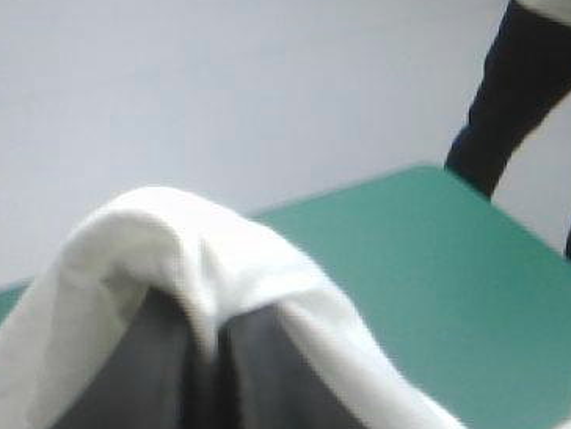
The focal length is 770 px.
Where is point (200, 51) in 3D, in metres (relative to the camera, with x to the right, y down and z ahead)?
(-0.324, -0.625, 2.915)

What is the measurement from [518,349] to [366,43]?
2.479 meters

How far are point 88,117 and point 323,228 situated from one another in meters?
1.717

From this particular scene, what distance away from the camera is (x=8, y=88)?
253.4 cm

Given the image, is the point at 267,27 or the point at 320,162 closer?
the point at 320,162

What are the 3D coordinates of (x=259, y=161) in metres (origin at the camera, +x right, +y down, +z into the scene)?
(-0.079, -0.164, 2.391)

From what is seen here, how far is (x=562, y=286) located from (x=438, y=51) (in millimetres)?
2414

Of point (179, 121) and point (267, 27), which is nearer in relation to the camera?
point (179, 121)

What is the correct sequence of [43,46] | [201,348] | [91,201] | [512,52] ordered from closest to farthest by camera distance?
[201,348], [512,52], [91,201], [43,46]

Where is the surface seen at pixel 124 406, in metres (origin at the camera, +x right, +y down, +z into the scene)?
(-0.017, 0.020, 0.082)

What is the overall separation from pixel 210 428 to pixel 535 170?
2634 mm

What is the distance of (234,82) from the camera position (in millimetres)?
2755

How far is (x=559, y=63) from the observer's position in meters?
1.609

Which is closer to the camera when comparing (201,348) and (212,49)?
(201,348)

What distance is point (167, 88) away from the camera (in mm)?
2664

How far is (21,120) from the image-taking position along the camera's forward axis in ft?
7.852

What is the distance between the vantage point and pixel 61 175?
2197 mm

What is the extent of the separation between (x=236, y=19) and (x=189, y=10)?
8.11 inches

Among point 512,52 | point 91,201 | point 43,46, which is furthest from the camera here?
point 43,46

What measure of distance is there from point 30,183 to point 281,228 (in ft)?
4.743

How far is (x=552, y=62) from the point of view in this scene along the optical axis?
5.279ft

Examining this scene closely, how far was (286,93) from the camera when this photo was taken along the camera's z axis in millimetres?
2744

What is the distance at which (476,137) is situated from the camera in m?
1.838
